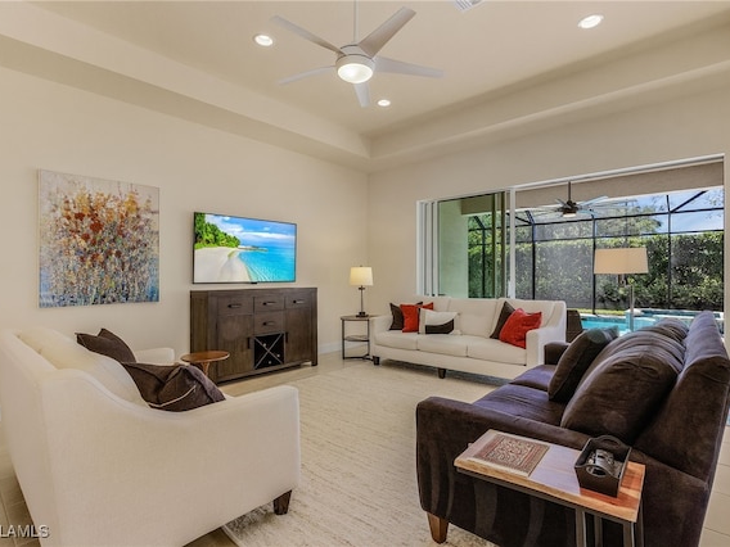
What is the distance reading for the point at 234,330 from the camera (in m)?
4.55

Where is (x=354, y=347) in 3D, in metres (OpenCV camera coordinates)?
(-0.17, 1.18, 6.41)

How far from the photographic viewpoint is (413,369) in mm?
5061

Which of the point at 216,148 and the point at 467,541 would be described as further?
the point at 216,148

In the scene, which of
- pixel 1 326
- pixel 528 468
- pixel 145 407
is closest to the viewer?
pixel 528 468

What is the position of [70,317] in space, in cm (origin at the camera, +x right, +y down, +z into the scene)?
(-272, 41, 374)

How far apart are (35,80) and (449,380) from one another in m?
4.90

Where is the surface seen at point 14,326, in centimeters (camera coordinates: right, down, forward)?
(-296, 45, 344)

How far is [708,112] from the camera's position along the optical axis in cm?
385

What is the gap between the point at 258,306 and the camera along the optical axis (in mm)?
4776

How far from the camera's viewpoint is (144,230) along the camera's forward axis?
13.7 ft

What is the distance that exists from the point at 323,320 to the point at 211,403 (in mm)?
4338

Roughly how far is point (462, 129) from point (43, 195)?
4439 mm

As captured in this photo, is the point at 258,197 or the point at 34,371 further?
the point at 258,197

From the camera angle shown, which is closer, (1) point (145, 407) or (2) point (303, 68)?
(1) point (145, 407)

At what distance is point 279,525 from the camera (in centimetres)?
189

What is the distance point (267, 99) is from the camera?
4.66 metres

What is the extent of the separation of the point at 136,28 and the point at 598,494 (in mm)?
4293

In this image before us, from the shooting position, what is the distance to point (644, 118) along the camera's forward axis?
4.19m

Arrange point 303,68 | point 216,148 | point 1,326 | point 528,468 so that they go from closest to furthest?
point 528,468, point 1,326, point 303,68, point 216,148

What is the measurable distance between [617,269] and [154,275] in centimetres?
476

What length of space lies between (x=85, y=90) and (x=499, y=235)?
16.3 feet

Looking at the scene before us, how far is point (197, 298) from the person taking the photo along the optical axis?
4.42 m
